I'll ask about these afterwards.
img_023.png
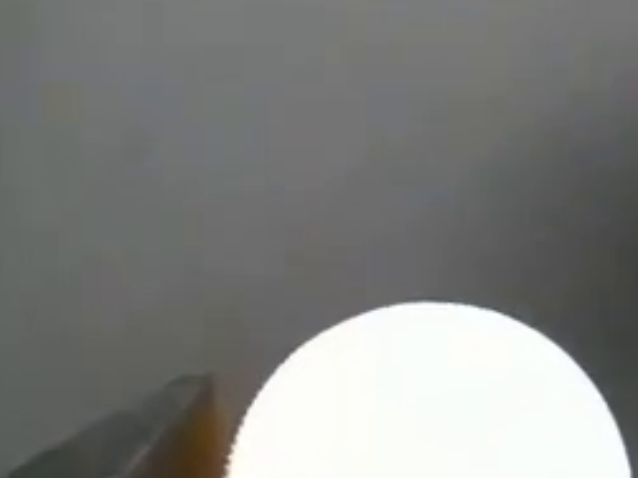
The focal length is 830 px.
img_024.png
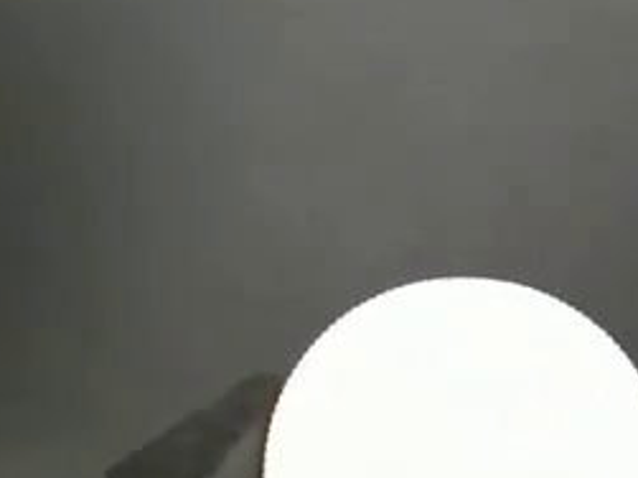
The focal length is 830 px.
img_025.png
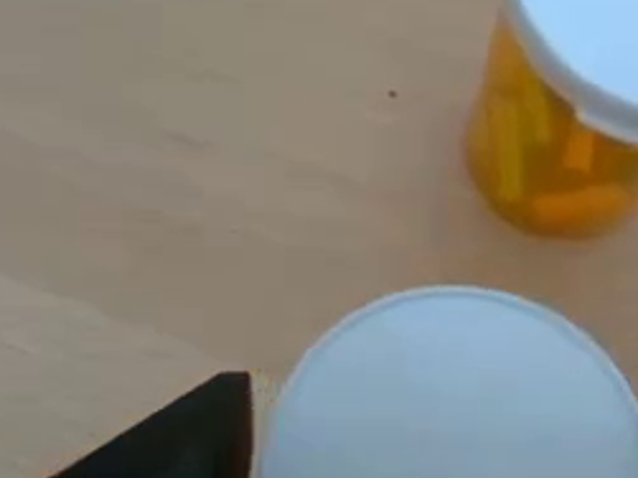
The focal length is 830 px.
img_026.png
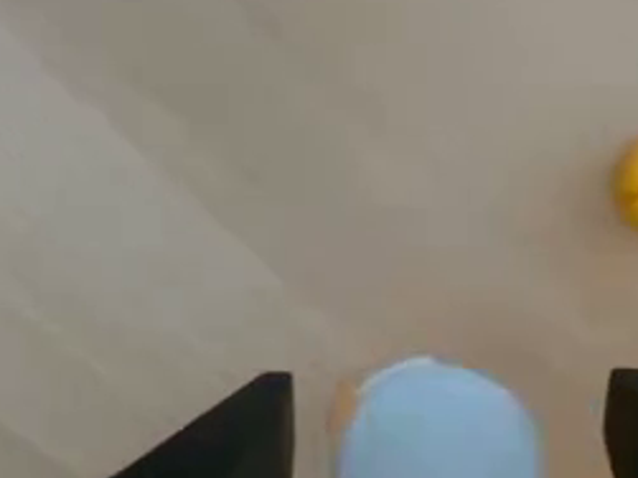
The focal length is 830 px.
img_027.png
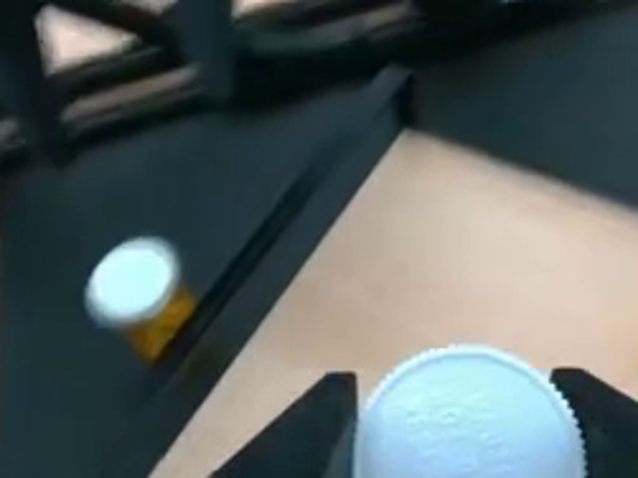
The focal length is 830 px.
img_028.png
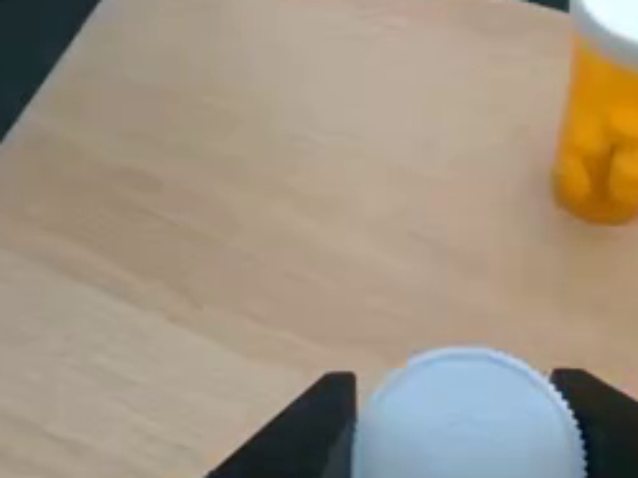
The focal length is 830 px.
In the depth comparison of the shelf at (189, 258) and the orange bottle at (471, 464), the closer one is the orange bottle.
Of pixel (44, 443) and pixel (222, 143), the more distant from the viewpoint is pixel (222, 143).
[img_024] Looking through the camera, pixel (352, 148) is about 17.1cm away.
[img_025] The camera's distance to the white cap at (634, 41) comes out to 10.6cm.
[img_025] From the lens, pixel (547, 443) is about 9.0cm away.
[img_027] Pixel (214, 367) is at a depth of 27.9cm.
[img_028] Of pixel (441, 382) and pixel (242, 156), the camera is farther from pixel (242, 156).
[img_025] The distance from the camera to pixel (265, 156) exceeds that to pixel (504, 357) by 8.0cm.
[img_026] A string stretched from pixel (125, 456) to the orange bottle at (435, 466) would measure 7.8cm.
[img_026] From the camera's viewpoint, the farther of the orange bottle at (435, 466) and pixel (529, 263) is pixel (529, 263).
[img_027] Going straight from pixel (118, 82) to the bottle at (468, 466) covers 54.7cm.
